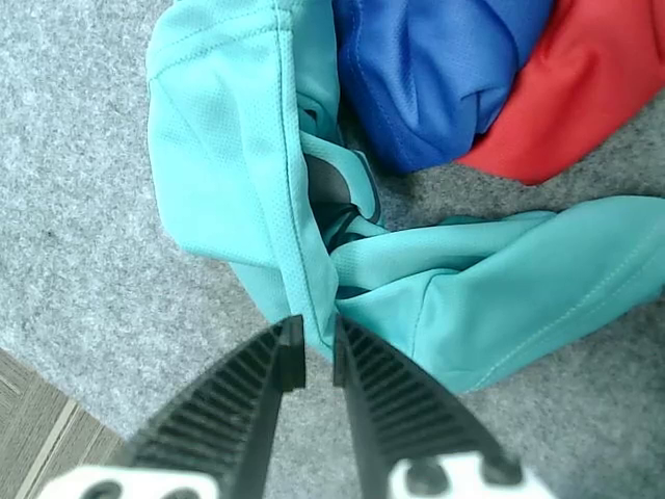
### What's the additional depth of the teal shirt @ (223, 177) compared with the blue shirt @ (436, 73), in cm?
2.5cm

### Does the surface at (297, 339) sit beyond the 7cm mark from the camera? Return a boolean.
True

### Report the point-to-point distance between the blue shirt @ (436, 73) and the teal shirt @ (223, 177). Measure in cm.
8.8cm

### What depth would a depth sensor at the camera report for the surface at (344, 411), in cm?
23.5cm

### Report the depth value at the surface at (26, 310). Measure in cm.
27.4cm

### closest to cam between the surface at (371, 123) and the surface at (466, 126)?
The surface at (466, 126)

